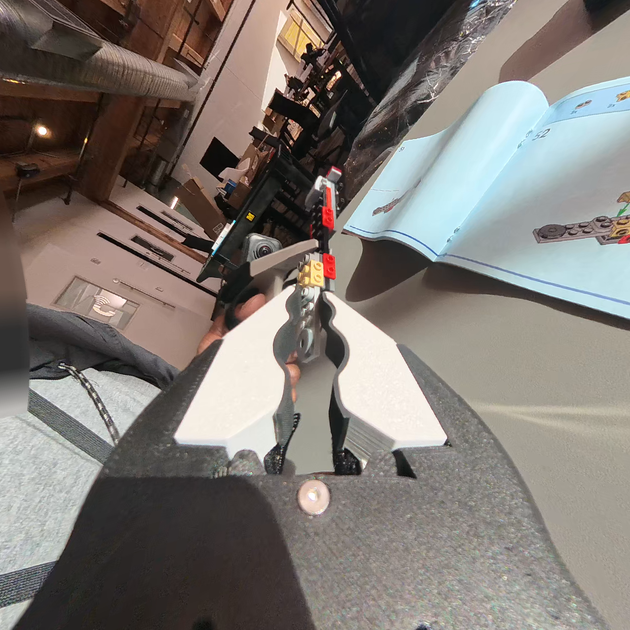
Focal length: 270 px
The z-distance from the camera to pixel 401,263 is 230 millimeters.
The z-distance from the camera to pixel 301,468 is 212 millimeters.
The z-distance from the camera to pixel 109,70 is 2827 millimeters.
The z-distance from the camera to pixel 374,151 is 773 millimeters.
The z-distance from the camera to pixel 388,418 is 69 millimeters.
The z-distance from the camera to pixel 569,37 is 197 millimeters.
